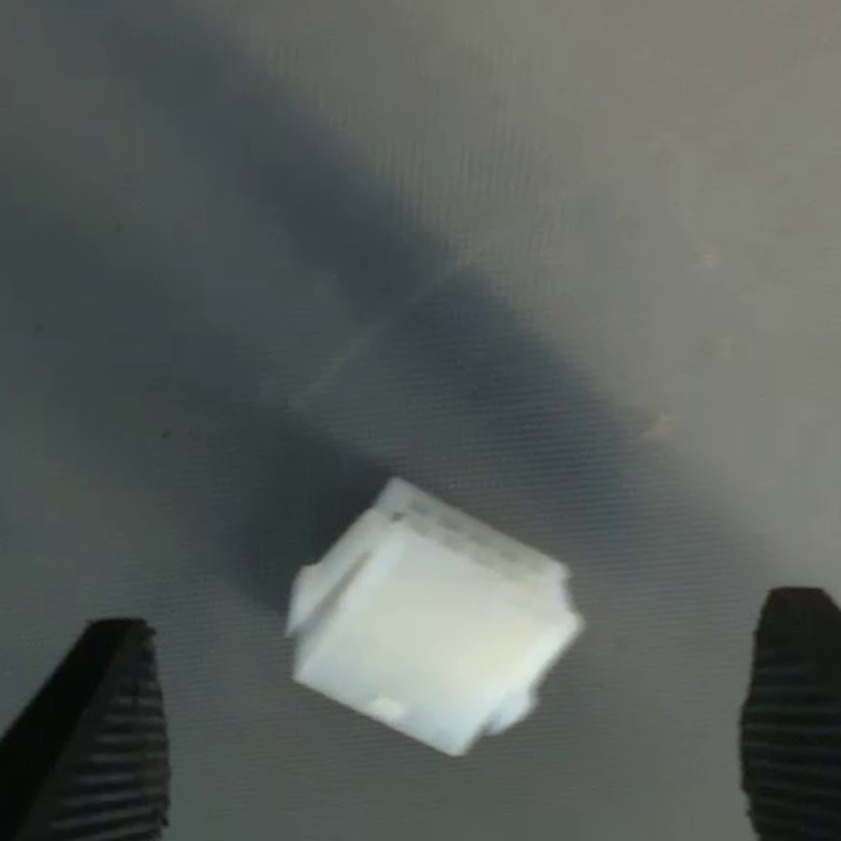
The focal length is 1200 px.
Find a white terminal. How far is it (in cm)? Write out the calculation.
Pixel: (434, 617)
Opposite edges: (314, 563), (542, 681)
Apparent span = √((542 − 314)² + (681 − 563)²) = 257 px
True span ≈ 2.9 cm
Depth = focal length × true span / apparent span = 1200 × 2.9 / 257 = 13.5 cm
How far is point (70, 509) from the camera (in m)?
0.137
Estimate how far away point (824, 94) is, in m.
0.125
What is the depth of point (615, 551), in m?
0.145
